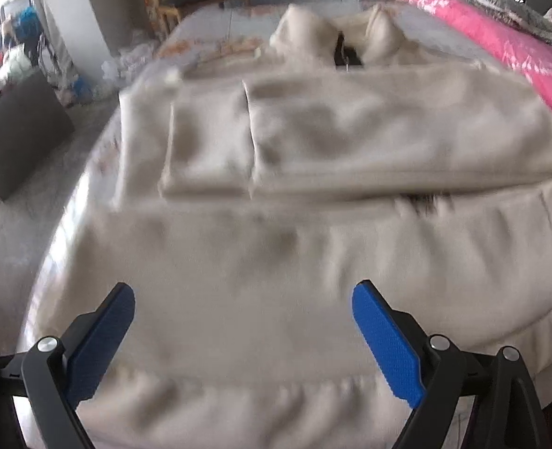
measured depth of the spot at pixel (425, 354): 7.2 centimeters
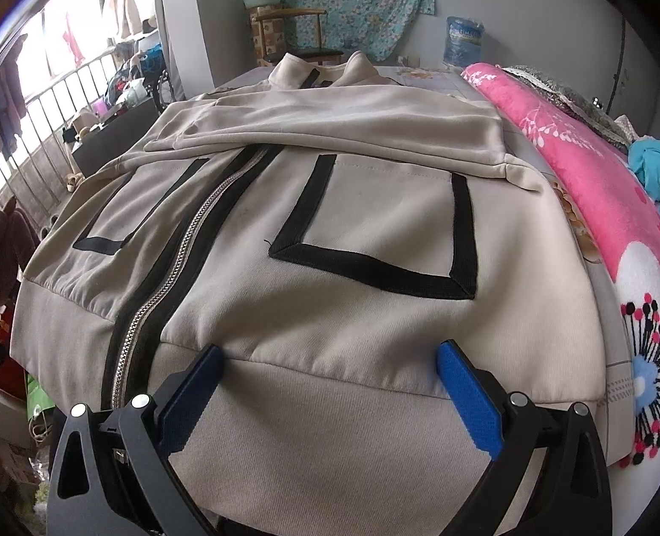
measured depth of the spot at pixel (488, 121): 22.1 centimeters
